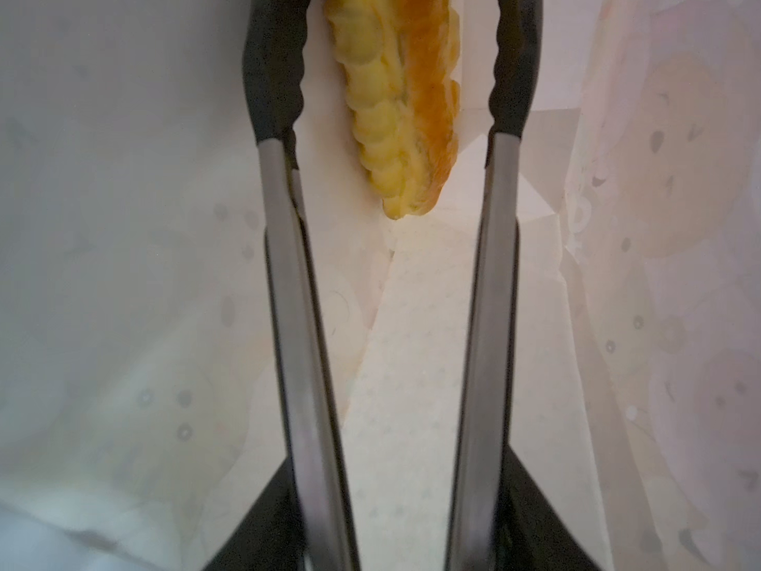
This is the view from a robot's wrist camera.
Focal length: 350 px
**Question:** Shift the hand to face the yellow bun: how much over and up or down?
1: left 0.2 centimetres and down 10.4 centimetres 2: left 0.2 centimetres and up 10.4 centimetres
**Answer:** 2

**Question:** How much more must the gripper move forward for its fingers to be level with the yellow bun?
1: 10.0 centimetres 2: 19.9 centimetres 3: 39.8 centimetres
**Answer:** 1

